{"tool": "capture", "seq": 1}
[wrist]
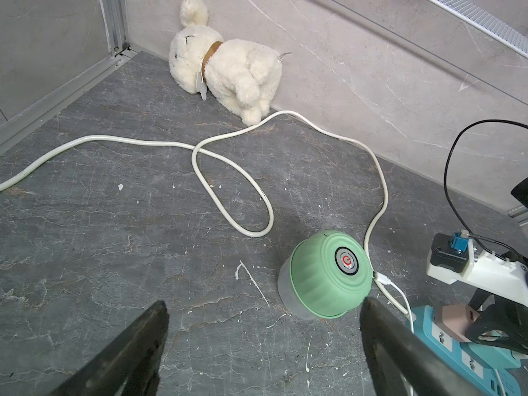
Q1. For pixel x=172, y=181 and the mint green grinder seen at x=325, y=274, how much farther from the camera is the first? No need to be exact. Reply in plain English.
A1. Close to 12 cm.

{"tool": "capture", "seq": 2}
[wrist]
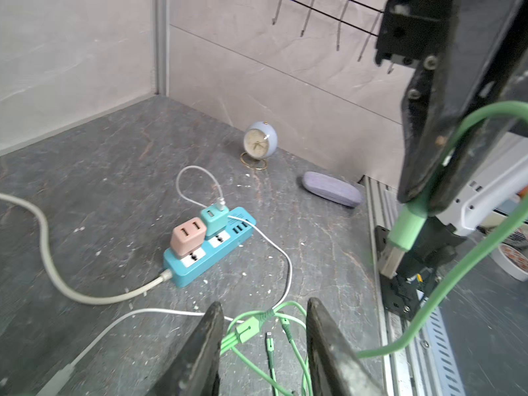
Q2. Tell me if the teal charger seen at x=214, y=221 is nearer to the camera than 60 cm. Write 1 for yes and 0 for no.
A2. 1

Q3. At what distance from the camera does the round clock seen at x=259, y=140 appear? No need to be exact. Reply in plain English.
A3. Depth: 55 cm.

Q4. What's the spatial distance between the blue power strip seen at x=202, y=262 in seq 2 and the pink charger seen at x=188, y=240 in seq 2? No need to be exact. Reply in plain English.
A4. My estimate is 5 cm.

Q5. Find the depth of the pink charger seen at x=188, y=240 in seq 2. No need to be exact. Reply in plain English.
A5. 30 cm or so.

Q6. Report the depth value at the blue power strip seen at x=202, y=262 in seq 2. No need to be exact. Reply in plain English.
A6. 33 cm from the camera.

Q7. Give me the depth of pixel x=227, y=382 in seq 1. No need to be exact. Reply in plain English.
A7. I'd say 25 cm.

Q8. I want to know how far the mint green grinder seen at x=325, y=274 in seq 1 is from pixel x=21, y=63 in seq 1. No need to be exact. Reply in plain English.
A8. About 56 cm apart.

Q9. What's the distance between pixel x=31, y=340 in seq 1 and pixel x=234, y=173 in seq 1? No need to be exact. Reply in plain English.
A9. The distance is about 30 cm.

